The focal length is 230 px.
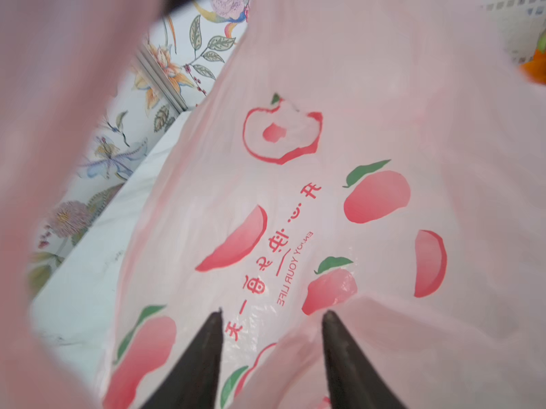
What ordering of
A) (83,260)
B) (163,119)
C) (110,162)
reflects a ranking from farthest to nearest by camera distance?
(163,119) → (110,162) → (83,260)

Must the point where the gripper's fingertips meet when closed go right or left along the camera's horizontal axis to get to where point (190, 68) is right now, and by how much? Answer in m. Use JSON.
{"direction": "left", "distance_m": 0.240}

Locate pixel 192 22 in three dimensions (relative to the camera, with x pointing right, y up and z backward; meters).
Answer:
(-0.196, 0.414, -0.541)

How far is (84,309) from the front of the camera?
16.51 inches

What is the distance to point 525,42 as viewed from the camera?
31.6 centimetres

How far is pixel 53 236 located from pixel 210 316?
0.70 metres

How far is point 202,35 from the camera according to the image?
558 mm

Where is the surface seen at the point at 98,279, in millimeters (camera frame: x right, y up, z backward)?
(-342, -136, -450)

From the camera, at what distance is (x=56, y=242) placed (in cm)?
56.6

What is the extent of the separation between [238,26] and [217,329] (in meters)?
0.60

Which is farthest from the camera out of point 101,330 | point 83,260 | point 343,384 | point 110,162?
point 110,162

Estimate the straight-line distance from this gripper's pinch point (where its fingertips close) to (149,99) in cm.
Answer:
80.2

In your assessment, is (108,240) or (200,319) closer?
(200,319)

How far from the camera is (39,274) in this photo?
1.790 feet

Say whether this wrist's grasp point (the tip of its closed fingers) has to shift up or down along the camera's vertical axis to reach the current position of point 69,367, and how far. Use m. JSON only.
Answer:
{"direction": "down", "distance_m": 0.190}

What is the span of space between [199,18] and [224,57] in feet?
0.30

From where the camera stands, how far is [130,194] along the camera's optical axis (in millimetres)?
580

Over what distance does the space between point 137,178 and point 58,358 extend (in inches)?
14.91

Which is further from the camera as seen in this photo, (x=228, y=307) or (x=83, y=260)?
(x=83, y=260)

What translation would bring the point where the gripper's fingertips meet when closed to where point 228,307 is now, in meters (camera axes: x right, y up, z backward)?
(-0.037, -0.032, -0.097)

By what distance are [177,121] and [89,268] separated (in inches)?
17.37

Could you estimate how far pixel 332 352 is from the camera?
82 millimetres

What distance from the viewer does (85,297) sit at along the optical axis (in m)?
0.44

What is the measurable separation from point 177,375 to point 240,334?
127 millimetres

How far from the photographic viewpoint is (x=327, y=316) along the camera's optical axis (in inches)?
3.65

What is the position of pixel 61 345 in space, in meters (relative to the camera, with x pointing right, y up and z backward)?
(-0.358, -0.223, -0.392)
